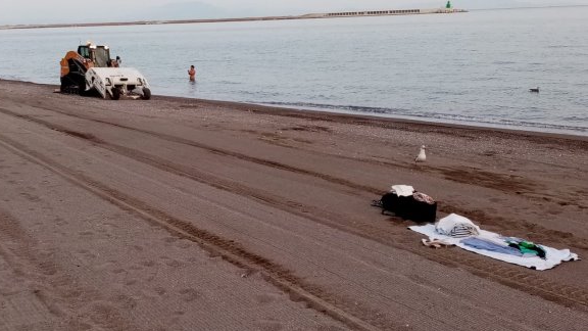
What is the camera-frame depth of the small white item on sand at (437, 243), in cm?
695.7
